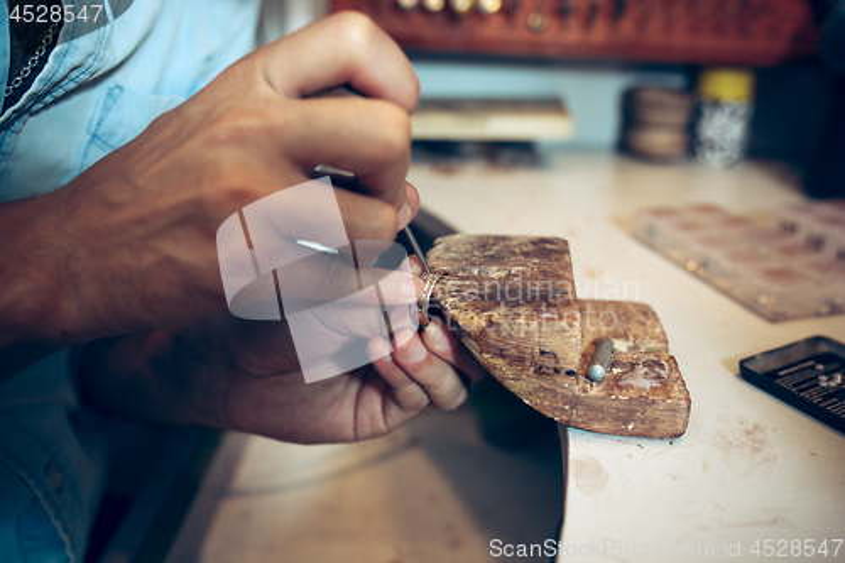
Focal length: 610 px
[request] From the camera's point of view, which is nearer: the spot at (828, 393) or the spot at (149, 235)?
[reply] The spot at (149, 235).
[request] Out of the spot at (377, 134) and the wooden workpiece, which one is the farther away?
[reply] The wooden workpiece.
[request] Estimate how far from the lens the spot at (646, 426) is. A rough figure will do.
[reply] 261 mm.
[request] Could you tell me how far apart the wooden workpiece at (556, 337) and the spot at (828, 393) really are? A rough figure will do.
[reply] 137 mm.
